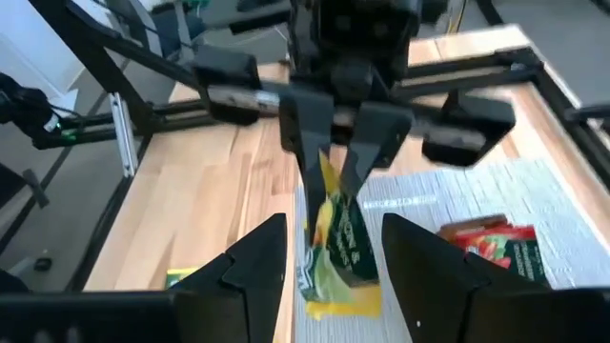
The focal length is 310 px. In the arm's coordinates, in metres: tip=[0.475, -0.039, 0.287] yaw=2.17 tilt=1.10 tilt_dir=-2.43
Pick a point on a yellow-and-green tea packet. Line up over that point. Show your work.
Yellow-and-green tea packet: at (337, 276)
Going straight down, the gripper lands at: (344, 241)
Gap right in the picture ≈ -0.005 m
Gap up in the picture ≈ -0.007 m
Picture right, in the arm's axes = (cos(yaw), sin(yaw)) = (cos(2.17), sin(2.17)) = (-0.564, 0.826)
Picture up, in the arm's axes = (-sin(yaw), cos(yaw)) = (-0.826, -0.564)
Move = gap right * picture right + gap up * picture up = -0.005 * (-0.564, 0.826) + (-0.007) * (-0.826, -0.564) = (0.009, 0.000) m
Target = tip + move = (0.475, -0.039) + (0.009, 0.000) = (0.484, -0.039) m
Length of the move = sqrt(0.009^2 + 0.000^2) = 0.009 m
Already lined up (within 0.02 m)? 0.009 < 0.02, so yes
